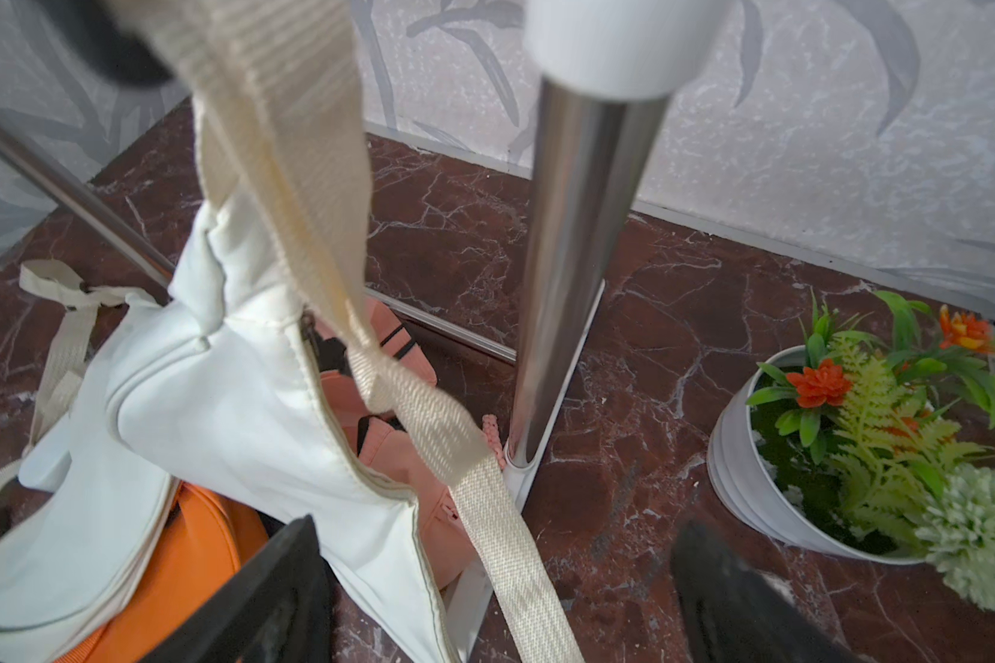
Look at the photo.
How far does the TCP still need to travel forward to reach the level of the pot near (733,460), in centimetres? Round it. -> 16
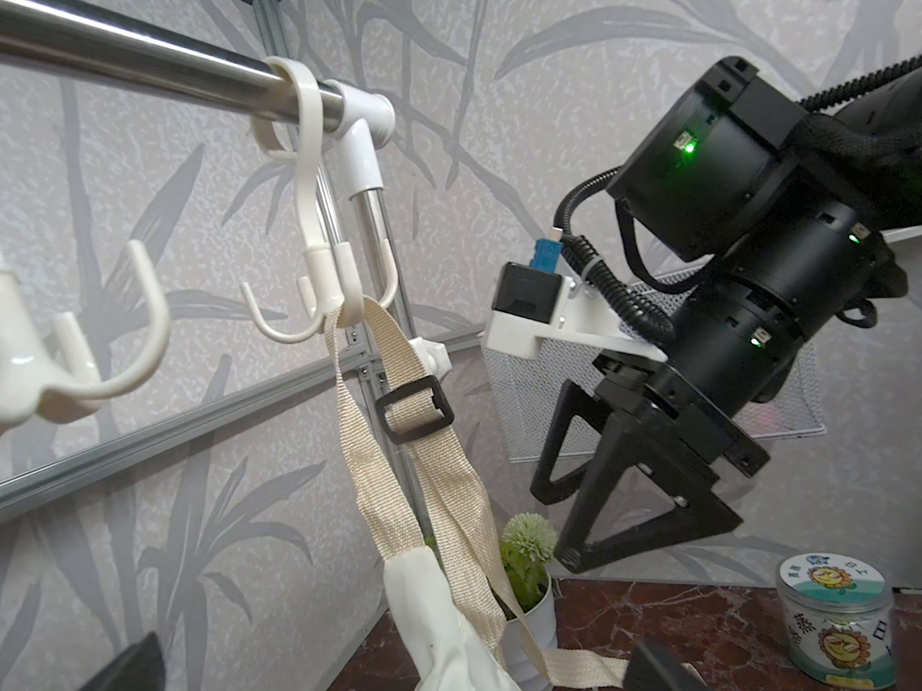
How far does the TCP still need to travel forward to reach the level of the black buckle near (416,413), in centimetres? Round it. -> 15
